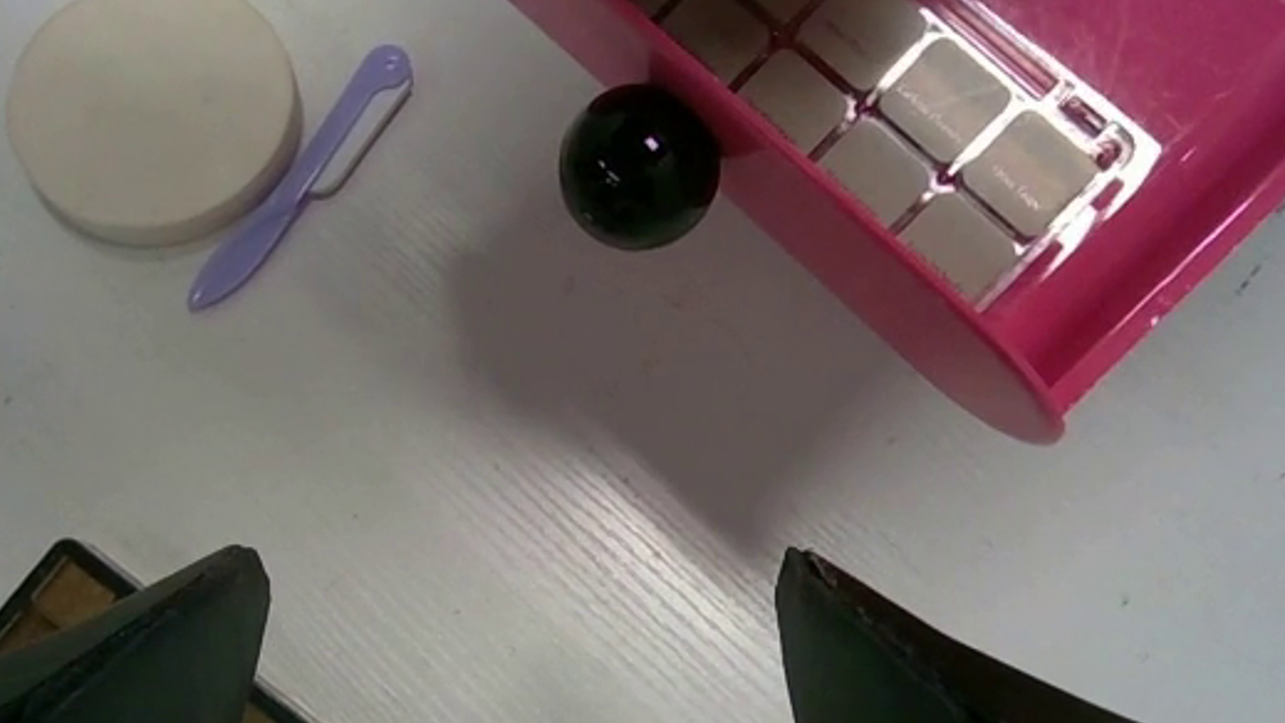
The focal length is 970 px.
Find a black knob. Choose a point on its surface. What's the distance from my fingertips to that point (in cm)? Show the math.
Where the fingertips would meet: at (519, 573), depth ≈ 14.9 cm
Black knob: at (637, 164), depth ≈ 17.9 cm
Forward = object depth − fingertip depth = 17.9 − 14.9 = 3.0 cm
Right of the fingertips ≈ 2.1 cm
Down from the fingertips ≈ -7.2 cm
Total distance = √(forward² + right² + down²) = √(3.0² + 2.1² + (-7.2)²) = 8.1 cm
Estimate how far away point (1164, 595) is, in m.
0.283
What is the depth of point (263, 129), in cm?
29.6
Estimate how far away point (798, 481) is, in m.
0.288
